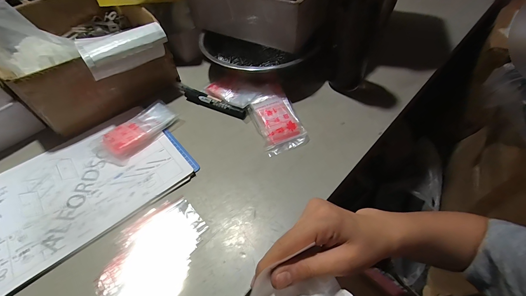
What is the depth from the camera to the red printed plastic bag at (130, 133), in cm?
42.9
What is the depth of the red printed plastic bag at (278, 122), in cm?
43.0
